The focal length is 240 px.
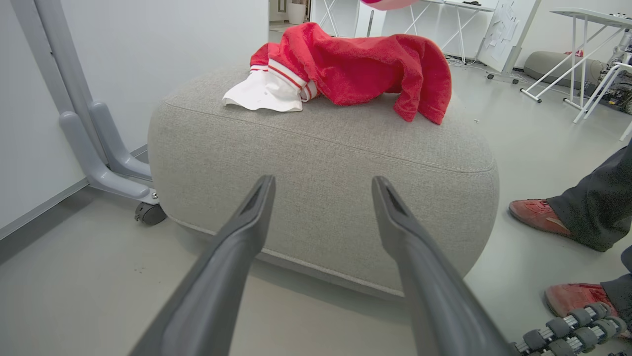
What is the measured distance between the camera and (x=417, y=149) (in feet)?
0.992

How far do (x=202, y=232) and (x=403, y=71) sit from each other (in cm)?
41.4

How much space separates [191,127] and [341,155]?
8.55 inches

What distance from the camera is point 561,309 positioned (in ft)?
1.535

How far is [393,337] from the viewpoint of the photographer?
16.54 inches

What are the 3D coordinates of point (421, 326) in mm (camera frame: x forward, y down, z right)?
(62, 40, 27)

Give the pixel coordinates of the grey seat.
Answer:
(320,149)

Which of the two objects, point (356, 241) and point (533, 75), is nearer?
point (356, 241)

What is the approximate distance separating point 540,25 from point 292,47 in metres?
3.543

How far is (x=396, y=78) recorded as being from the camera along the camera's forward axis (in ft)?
1.044

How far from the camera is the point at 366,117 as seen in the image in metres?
0.331

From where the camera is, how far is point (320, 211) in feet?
1.068

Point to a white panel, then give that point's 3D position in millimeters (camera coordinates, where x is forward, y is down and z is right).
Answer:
(261, 93), at (339, -109, -77)

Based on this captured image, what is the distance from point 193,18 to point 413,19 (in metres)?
3.029

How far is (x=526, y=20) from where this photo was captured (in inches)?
91.19

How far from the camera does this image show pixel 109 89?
556mm

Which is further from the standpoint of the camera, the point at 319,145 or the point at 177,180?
the point at 177,180

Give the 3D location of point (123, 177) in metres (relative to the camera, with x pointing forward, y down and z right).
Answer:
(0.601, 0.016, -0.489)

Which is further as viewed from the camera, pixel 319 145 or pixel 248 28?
pixel 248 28
